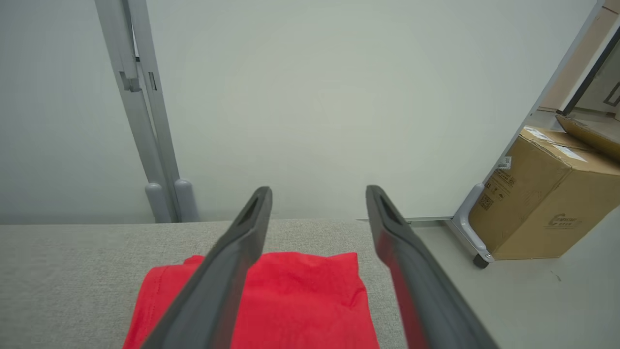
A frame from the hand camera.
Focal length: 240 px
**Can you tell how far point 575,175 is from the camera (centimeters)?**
63.3 cm

